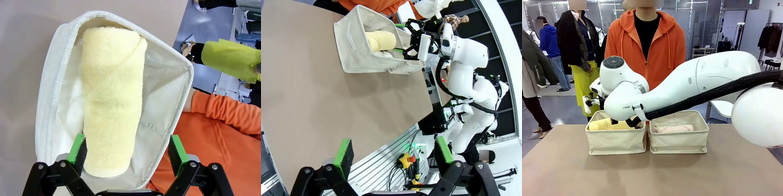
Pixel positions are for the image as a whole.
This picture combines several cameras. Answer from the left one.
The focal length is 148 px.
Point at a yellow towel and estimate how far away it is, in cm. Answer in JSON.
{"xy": [110, 105], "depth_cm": 17.3}
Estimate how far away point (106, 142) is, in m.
0.192
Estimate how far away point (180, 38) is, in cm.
153.8
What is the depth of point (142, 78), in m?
0.183
